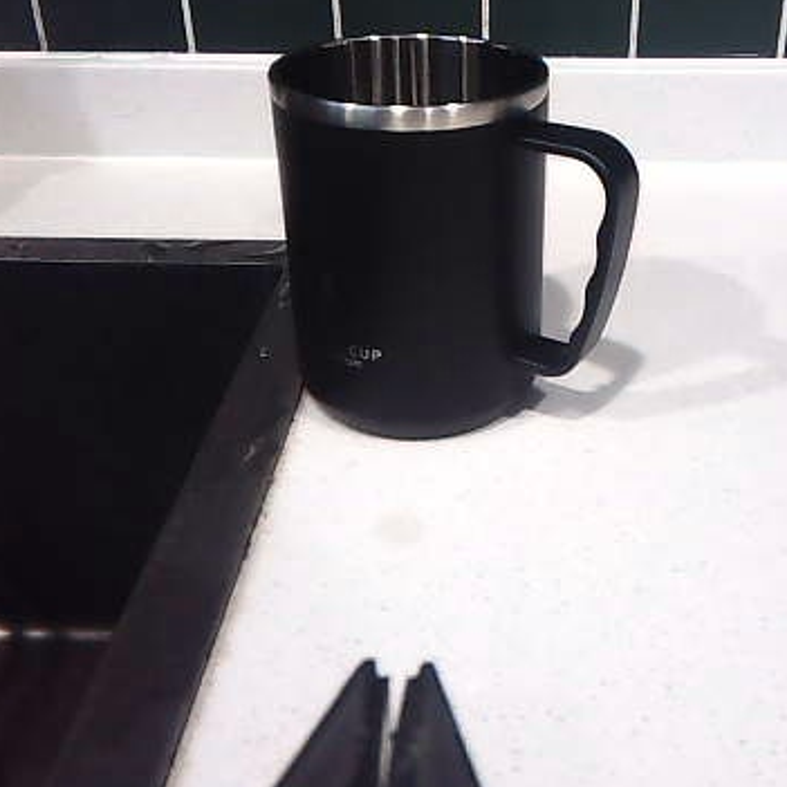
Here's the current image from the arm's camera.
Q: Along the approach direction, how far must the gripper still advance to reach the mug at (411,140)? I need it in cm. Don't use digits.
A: nineteen centimetres
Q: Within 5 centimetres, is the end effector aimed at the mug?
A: yep
